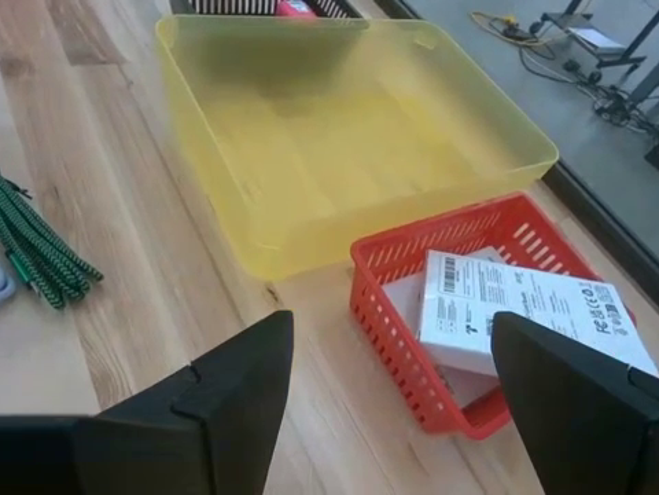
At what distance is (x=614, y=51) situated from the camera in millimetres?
2804

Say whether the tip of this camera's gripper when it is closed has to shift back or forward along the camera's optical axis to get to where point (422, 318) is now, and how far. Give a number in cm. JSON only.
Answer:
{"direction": "forward", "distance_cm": 11.8}

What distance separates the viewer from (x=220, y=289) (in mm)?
266

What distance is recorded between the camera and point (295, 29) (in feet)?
1.13

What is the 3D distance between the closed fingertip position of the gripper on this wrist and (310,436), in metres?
0.15

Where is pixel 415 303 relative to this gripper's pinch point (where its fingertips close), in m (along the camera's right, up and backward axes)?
(0.035, -0.014, -0.155)

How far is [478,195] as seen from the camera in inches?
11.83

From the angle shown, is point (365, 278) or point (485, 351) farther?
point (365, 278)

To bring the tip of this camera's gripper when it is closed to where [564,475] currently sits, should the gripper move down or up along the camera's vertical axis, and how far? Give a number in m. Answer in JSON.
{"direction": "down", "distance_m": 0.021}

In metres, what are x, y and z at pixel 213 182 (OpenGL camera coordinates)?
(-0.069, 0.039, -0.273)

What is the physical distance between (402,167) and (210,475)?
1.123ft

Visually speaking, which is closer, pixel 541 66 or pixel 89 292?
pixel 89 292

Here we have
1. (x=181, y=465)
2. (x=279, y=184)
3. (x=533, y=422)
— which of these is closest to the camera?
(x=181, y=465)

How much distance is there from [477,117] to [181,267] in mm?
283

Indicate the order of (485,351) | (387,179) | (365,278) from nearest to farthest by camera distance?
(485,351)
(365,278)
(387,179)

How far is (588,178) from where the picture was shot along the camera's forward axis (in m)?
2.10

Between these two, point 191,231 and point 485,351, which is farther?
point 191,231

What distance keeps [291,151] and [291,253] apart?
0.13 m

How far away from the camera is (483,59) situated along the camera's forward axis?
2557 mm

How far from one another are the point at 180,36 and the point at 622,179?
2466 mm

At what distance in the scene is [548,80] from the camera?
2.62 m

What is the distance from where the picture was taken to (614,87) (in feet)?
8.89

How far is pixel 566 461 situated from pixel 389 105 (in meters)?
0.40

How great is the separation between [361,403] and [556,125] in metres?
2.51

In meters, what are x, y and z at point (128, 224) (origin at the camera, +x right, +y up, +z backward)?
(-0.121, 0.014, -0.276)

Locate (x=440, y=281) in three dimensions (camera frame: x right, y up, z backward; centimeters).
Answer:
(6.3, -1.9, -25.2)

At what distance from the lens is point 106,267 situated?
0.26m
